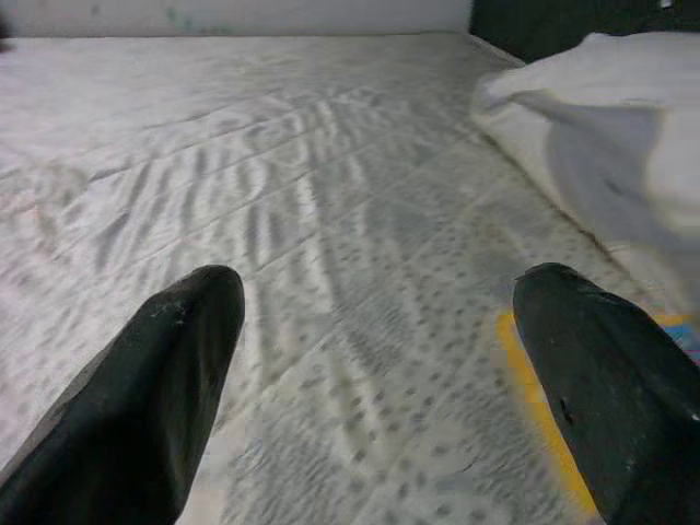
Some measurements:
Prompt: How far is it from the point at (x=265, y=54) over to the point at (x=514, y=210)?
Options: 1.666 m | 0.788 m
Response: 0.788 m

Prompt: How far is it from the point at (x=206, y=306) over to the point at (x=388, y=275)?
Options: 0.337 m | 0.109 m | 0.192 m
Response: 0.337 m

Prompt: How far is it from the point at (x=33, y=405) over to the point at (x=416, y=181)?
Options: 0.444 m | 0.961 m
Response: 0.444 m

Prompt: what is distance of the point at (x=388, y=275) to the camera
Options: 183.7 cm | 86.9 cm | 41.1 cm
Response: 41.1 cm

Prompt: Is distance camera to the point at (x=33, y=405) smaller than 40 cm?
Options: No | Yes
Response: Yes

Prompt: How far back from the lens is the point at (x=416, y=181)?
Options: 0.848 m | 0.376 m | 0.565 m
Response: 0.565 m

